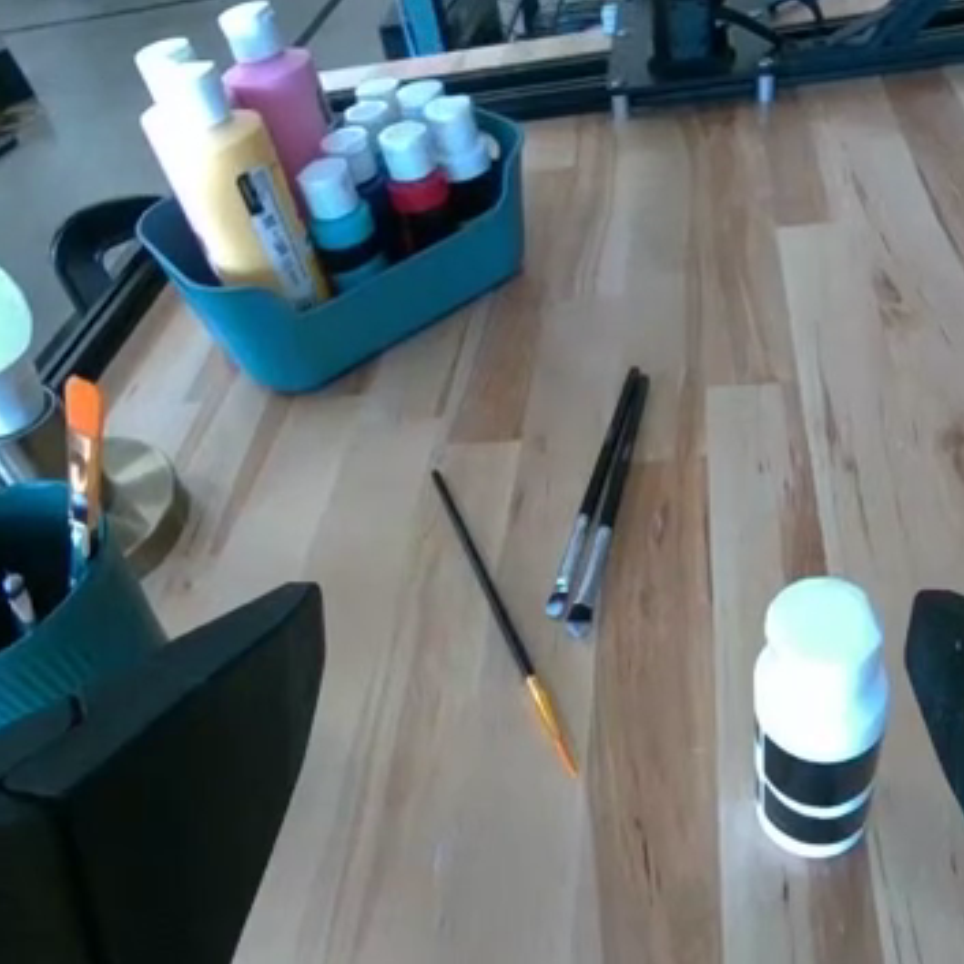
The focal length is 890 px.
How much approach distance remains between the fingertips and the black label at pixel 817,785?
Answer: approx. 9.7 cm
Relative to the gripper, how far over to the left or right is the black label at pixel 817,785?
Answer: 6.3 cm to the right
